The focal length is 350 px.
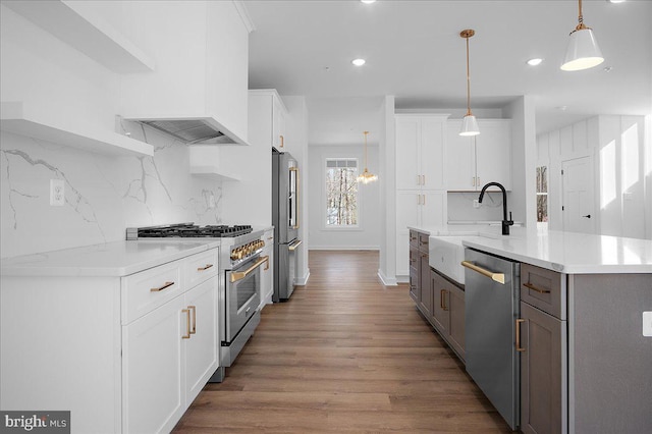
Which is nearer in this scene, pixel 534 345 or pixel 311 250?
pixel 534 345

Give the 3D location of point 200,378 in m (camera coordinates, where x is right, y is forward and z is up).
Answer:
(-0.67, 1.87, -0.85)

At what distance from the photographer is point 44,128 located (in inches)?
53.1

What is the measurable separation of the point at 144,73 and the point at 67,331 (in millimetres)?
1591

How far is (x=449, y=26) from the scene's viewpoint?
3.30m

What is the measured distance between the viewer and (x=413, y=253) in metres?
3.77

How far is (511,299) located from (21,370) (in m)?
1.87

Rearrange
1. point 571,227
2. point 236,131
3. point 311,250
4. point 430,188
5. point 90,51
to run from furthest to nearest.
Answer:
point 311,250 → point 571,227 → point 430,188 → point 236,131 → point 90,51

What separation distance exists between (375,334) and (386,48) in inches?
114

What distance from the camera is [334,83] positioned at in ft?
15.6

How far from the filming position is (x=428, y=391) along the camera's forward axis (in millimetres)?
2057

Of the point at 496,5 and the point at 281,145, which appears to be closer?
the point at 496,5

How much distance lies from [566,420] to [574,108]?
650 centimetres

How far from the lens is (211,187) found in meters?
3.68

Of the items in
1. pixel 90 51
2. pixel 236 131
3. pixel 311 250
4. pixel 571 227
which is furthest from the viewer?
pixel 311 250

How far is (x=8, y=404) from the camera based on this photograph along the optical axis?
1.20 m

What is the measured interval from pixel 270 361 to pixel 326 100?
4253mm

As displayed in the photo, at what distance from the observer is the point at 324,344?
281cm

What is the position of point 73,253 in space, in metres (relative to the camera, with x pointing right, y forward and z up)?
(-1.11, 1.56, -0.16)

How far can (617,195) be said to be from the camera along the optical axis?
672 centimetres

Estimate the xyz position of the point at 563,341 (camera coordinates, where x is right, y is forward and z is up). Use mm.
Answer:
(816, 1214, -428)

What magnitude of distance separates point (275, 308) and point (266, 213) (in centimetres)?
106

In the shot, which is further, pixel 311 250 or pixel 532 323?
pixel 311 250
